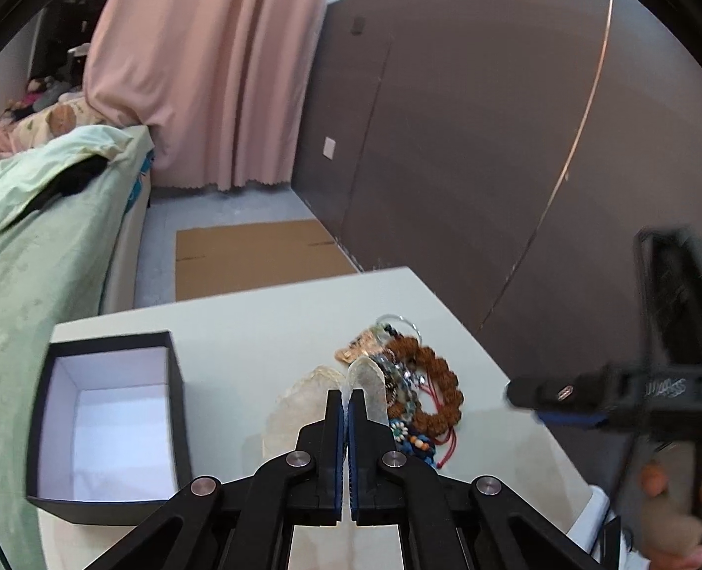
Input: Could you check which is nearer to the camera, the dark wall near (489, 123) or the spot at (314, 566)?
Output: spot at (314, 566)
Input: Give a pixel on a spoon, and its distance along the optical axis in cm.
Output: not visible
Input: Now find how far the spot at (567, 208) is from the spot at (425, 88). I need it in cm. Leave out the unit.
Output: 54.7
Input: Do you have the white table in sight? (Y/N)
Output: Y
